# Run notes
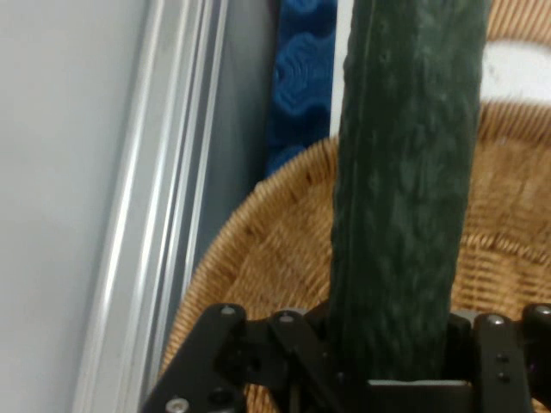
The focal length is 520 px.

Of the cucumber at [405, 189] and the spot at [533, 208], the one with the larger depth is the spot at [533, 208].
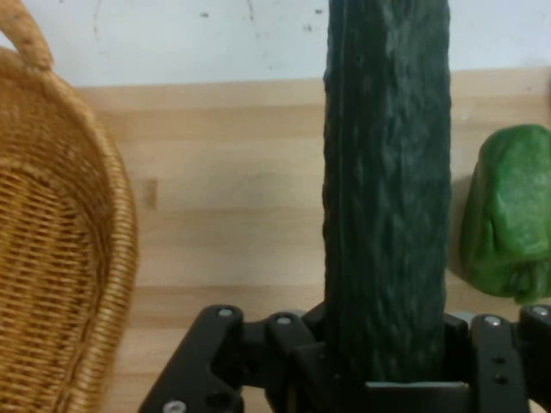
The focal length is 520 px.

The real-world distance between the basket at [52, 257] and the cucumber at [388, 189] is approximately 0.259 meters.
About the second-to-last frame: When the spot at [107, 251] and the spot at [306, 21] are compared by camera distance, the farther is the spot at [306, 21].
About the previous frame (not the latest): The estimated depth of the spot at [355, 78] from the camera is 0.120 meters.
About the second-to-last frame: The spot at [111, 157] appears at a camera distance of 0.468 meters.
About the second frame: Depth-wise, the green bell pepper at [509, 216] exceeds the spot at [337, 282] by 0.118 meters.
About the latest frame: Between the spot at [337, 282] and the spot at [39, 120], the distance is 0.260 meters.
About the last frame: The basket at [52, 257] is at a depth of 0.317 meters.
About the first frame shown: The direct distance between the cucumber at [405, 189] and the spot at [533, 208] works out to 0.193 meters.
